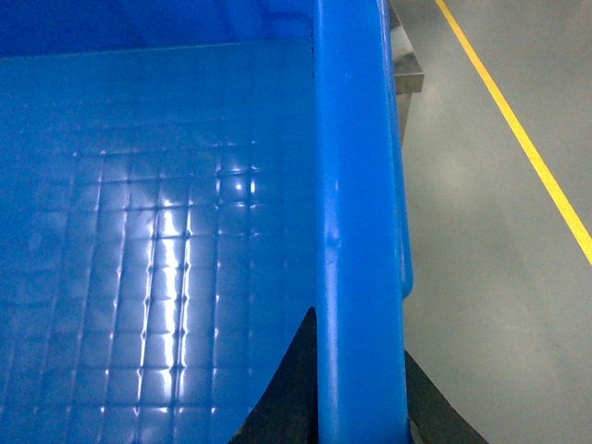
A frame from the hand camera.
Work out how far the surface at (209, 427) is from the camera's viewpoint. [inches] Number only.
8.3
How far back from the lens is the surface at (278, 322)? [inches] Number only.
8.8
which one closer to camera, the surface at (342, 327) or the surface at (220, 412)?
surface at (342, 327)
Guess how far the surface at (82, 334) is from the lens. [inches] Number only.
9.1
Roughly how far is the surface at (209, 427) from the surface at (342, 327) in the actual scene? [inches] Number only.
7.2
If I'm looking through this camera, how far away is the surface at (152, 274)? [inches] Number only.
9.5
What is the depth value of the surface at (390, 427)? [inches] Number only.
2.4
